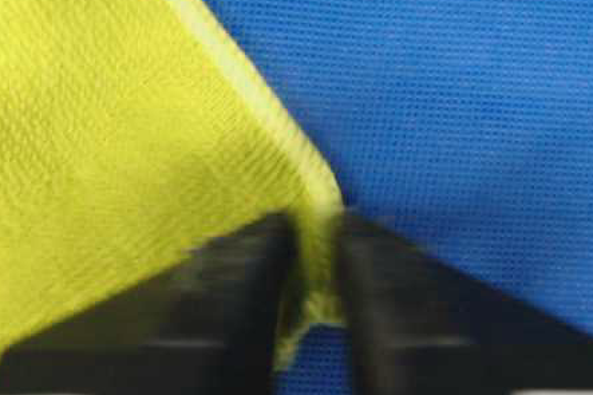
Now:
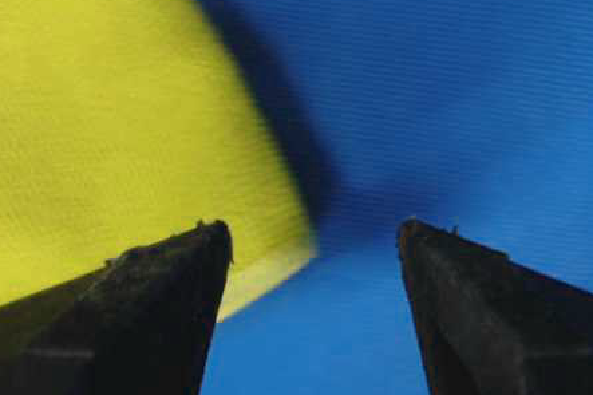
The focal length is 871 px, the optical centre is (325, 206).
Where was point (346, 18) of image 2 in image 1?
out of view
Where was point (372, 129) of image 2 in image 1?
out of view
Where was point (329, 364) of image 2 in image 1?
out of view
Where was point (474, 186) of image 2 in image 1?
out of view
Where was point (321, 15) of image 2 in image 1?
out of view
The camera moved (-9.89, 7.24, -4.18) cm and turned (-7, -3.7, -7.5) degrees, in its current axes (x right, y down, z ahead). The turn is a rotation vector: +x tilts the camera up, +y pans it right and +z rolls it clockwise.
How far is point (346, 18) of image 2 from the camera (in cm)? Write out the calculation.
Same point in image 1: out of view, so can't triangulate
Depth ≈ 19.9 cm
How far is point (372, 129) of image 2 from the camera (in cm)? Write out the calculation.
Same point in image 1: out of view, so can't triangulate
Depth ≈ 20.2 cm
